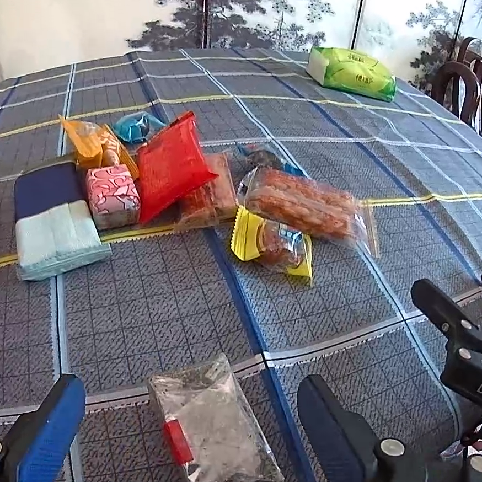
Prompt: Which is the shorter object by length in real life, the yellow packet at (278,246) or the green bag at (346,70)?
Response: The yellow packet.

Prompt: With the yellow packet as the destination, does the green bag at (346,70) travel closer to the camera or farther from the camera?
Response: Closer.

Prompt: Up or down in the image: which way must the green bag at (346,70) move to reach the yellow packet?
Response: Down.

